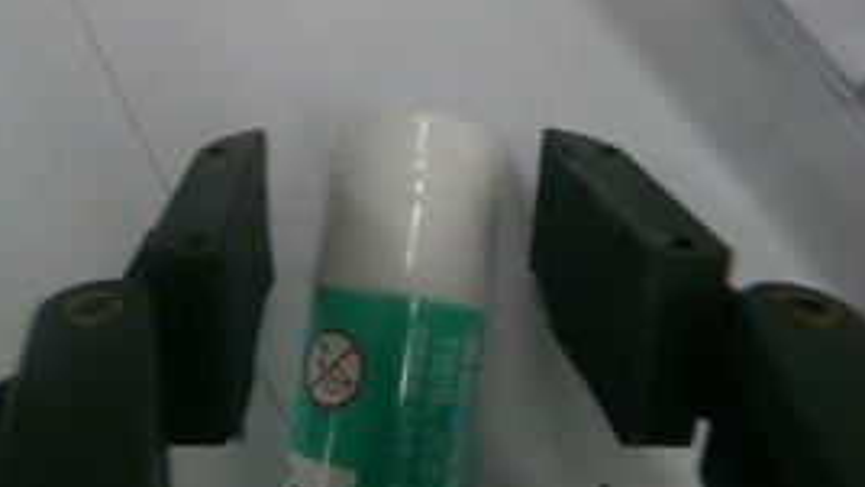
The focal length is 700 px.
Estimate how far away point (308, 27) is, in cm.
13.0
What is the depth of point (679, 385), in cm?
7.0
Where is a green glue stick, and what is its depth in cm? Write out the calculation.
Position in the image: (401, 295)
Opposite edges: (311, 320), (481, 335)
Size in pixels = √((481 − 311)² + (335 − 320)²) = 171 px
Physical size ≈ 2.3 cm
Distance from the camera = focal length × physical size / size in pixels = 700 × 2.3 / 171 = 9.4 cm
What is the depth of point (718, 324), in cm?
6.9
